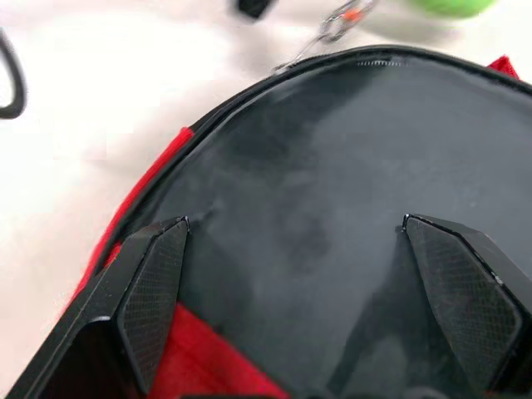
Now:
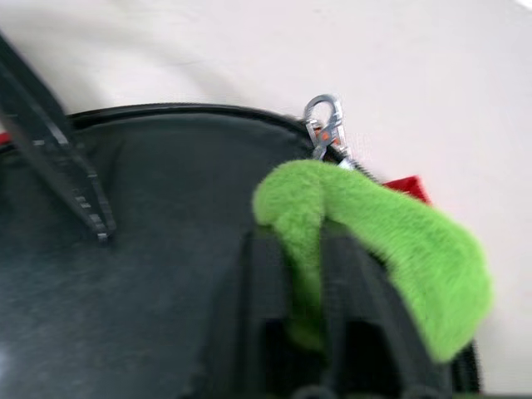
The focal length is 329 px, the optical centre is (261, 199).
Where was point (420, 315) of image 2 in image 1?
out of view
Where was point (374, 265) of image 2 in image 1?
on the gripper
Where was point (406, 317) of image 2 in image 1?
on the gripper
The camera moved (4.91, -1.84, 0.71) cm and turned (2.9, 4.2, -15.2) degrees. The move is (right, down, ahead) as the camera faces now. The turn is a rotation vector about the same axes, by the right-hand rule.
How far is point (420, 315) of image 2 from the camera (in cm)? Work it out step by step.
Same point in image 1: out of view, so can't triangulate
Estimated depth ~ 8.3 cm
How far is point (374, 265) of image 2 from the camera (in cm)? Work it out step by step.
Same point in image 1: it moves with the camera, so can't triangulate
Estimated depth ~ 7.5 cm
